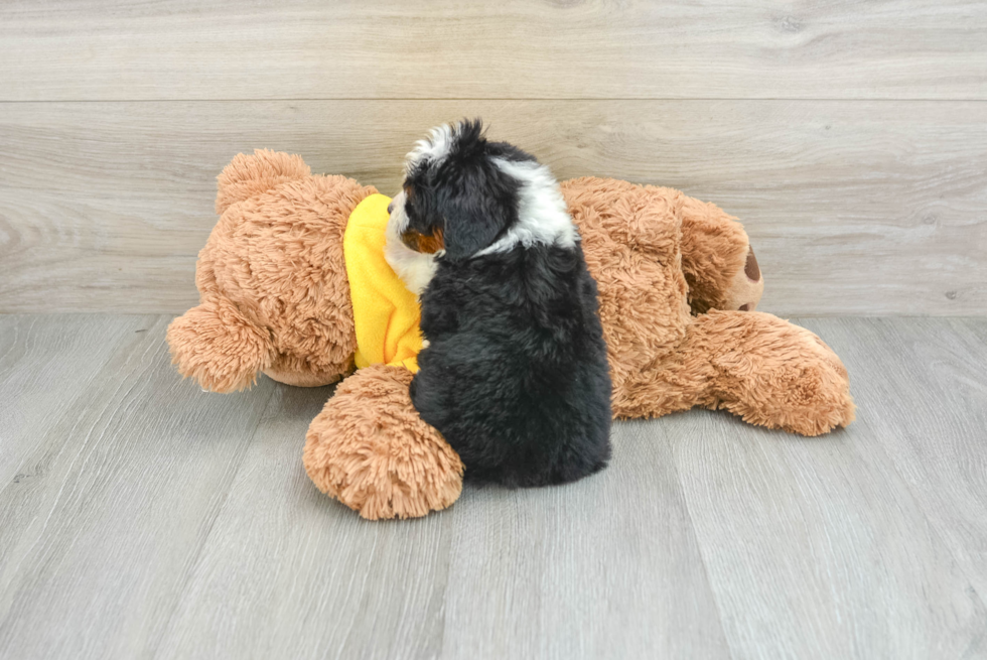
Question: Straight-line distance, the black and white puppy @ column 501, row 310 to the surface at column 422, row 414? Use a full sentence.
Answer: The black and white puppy @ column 501, row 310 and the surface at column 422, row 414 are 9.3 centimeters apart.

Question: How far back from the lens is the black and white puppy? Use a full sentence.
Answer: The depth of the black and white puppy is 68.4 centimeters.

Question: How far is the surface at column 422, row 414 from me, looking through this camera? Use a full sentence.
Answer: Judging by eye, the surface at column 422, row 414 is 69.8 centimeters from the camera.

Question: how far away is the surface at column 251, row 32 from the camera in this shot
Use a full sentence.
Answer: The range from the camera to the surface at column 251, row 32 is 81.8 centimeters.

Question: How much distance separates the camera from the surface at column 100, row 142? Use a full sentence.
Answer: Along the camera's viewing axis, the surface at column 100, row 142 is 87.0 centimeters out.

